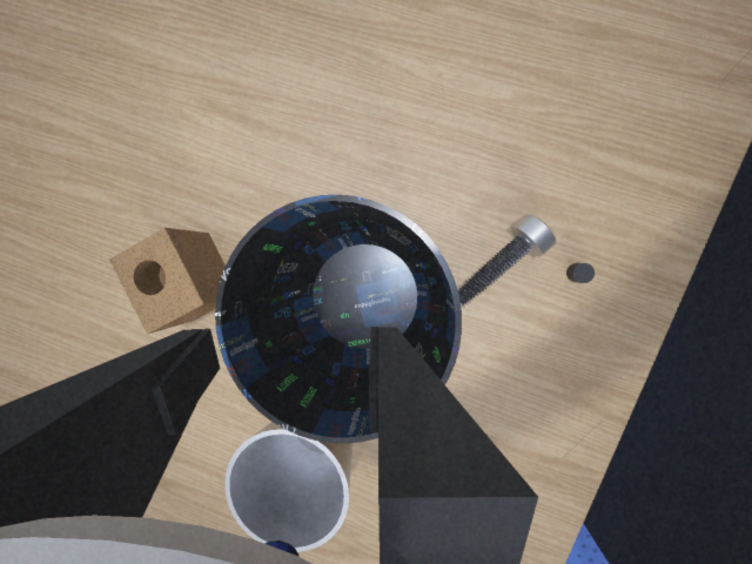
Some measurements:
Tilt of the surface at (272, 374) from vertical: 2 deg
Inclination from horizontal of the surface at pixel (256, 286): 86 deg
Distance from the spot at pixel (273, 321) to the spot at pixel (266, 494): 12.2 centimeters
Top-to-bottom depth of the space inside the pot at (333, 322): 10.7 centimeters
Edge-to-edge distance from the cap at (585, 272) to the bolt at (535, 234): 2.4 centimeters
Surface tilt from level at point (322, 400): 86 deg
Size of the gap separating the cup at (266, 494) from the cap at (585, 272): 20.3 centimeters
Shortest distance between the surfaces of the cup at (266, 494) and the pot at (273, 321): 1.4 centimeters
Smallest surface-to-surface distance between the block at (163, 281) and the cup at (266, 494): 9.6 centimeters
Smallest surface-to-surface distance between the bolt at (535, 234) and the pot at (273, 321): 1.6 centimeters
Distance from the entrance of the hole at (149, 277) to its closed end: 2.5 centimeters
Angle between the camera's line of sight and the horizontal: 82 deg
